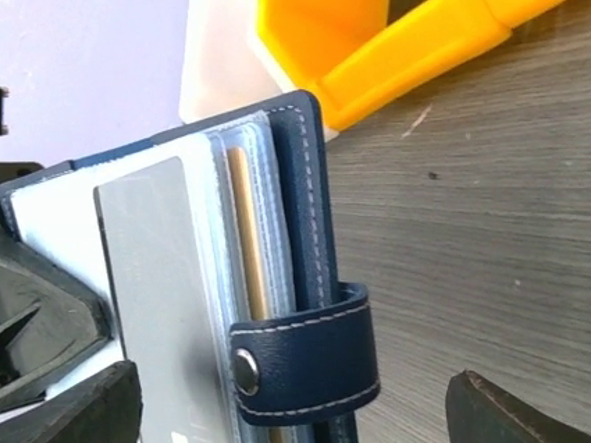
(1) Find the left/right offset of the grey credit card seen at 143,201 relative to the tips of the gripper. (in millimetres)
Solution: left 38 millimetres
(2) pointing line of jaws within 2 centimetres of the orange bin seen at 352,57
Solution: nope
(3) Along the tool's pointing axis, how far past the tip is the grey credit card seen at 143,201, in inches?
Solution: 1.4 inches
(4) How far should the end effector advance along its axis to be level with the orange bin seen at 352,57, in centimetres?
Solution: 19.3 centimetres
